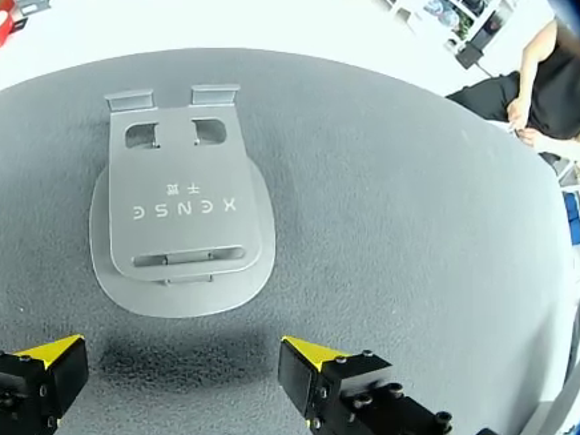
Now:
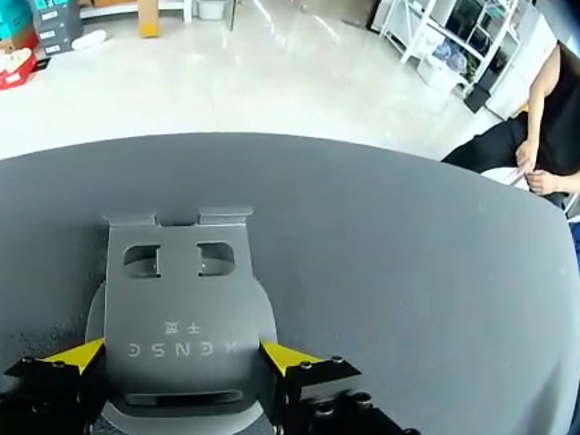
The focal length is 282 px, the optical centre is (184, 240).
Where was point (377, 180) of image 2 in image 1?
[360, 92]
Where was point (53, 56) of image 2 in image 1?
[31, 16]
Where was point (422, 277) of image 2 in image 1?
[411, 181]
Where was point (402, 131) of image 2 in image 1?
hidden
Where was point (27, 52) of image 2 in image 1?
[3, 15]
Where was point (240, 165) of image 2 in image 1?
[227, 72]
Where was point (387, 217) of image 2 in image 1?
[373, 124]
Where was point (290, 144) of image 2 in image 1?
[274, 57]
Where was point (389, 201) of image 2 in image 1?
[373, 111]
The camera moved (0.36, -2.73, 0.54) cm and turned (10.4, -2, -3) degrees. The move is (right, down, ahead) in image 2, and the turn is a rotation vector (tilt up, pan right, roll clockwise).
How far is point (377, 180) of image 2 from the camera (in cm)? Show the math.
Same point in image 1: (360, 92)
Lens distortion: too large to triangulate
Depth by eye ~ 14.8 cm
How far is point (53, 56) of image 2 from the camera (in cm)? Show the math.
Same point in image 1: (31, 16)
Lens distortion: too large to triangulate
Depth by eye ~ 146.2 cm
